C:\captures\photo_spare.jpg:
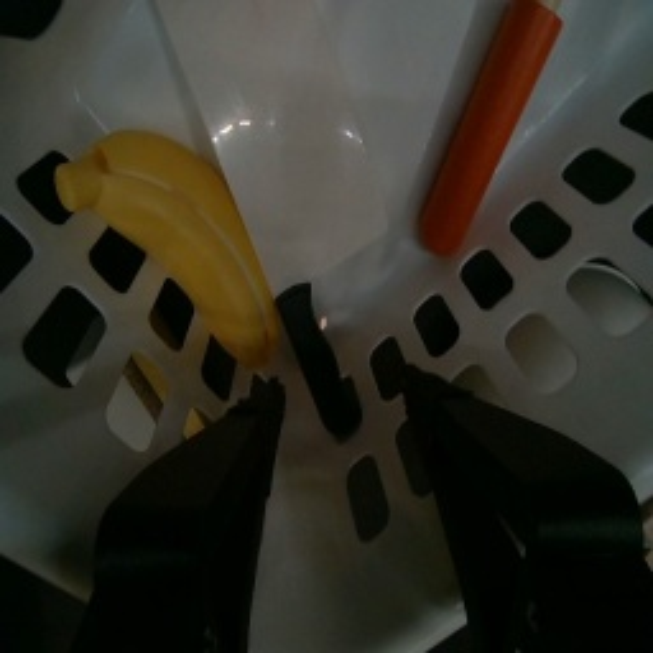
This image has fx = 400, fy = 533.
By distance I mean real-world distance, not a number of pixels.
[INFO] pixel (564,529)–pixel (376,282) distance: 120 millimetres.
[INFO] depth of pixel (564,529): 71 millimetres.
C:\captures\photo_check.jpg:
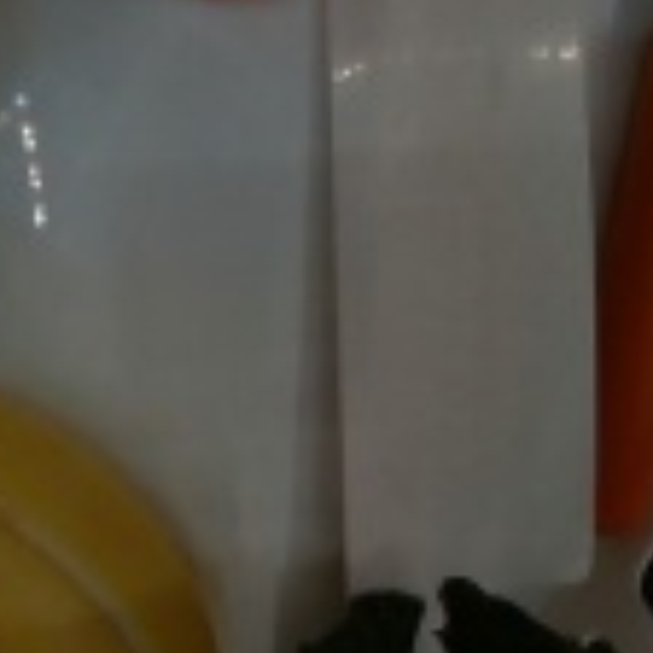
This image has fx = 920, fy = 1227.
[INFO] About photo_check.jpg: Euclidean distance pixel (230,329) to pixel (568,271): 64 millimetres.
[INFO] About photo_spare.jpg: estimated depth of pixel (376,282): 181 millimetres.
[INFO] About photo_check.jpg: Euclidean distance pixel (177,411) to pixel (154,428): 5 millimetres.
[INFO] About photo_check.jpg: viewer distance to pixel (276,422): 178 millimetres.
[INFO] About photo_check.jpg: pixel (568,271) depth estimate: 173 millimetres.
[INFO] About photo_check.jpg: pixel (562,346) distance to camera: 174 millimetres.
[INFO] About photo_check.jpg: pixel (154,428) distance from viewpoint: 177 millimetres.
